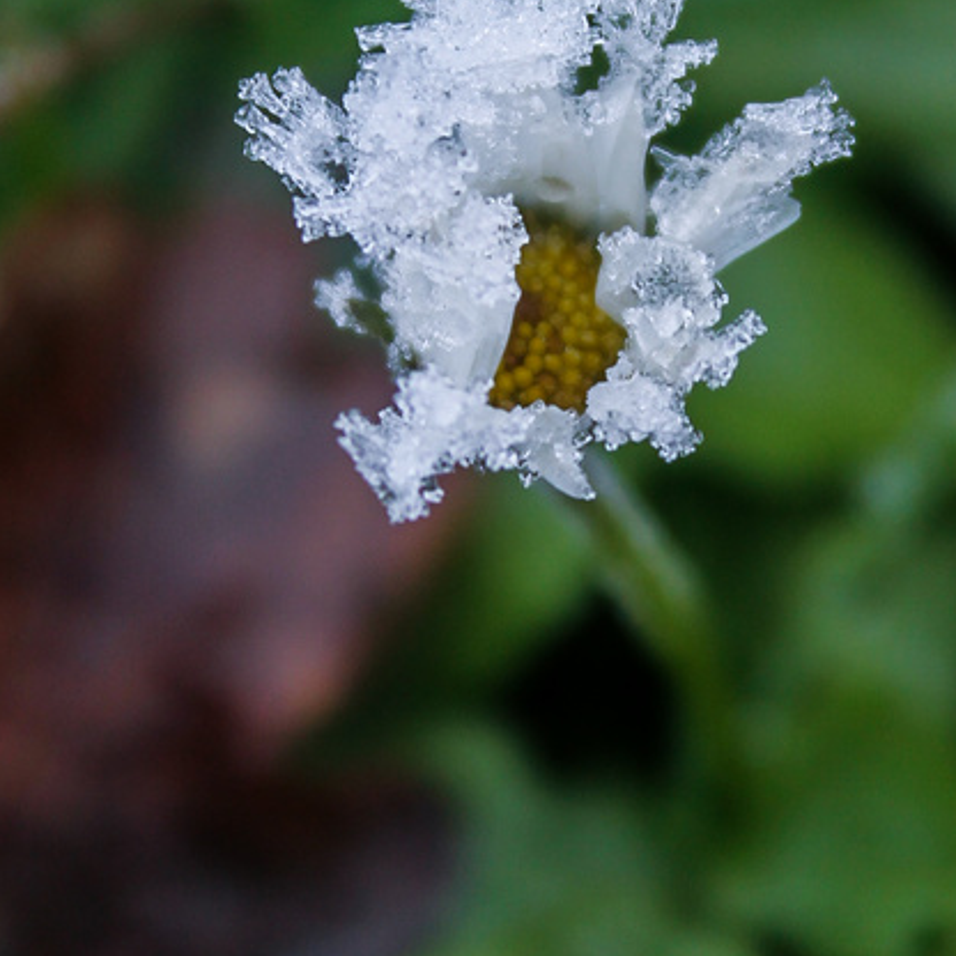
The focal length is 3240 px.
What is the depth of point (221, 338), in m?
0.14
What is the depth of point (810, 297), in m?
0.15
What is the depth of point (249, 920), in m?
0.12
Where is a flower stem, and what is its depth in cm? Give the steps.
Position in the image: (667, 619)
Edges: (600, 458), (727, 791)
Size in the image = sqrt((727 - 600)**2 + (791 - 458)**2) = 356 px
Real size ~ 1.3 cm
Depth = focal length * real size / size in the image = 3240 * 1.3 / 356 = 11.8 cm
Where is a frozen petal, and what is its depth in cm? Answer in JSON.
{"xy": [748, 175], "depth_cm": 9.8}
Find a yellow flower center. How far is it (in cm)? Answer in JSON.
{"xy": [554, 325], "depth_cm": 9.9}
